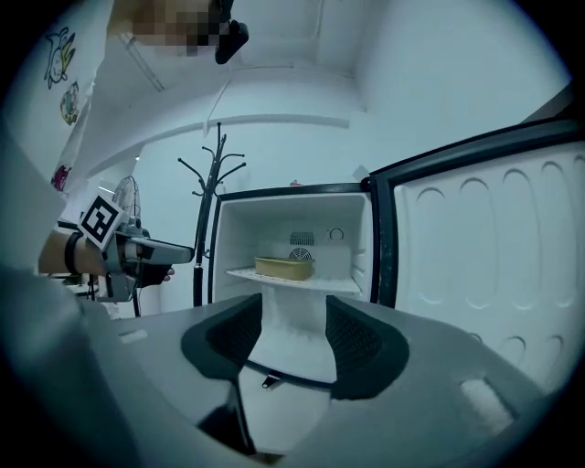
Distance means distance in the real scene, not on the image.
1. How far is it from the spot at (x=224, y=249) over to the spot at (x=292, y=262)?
20.0 centimeters.
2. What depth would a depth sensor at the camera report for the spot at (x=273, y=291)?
49.5 centimeters.
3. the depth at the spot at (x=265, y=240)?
53.0 centimeters.
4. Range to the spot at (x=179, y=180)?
87.0 centimeters.
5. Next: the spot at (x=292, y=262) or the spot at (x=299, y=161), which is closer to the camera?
The spot at (x=292, y=262).
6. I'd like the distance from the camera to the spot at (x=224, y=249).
36.9 centimeters.
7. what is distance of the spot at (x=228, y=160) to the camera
90.6 centimeters.
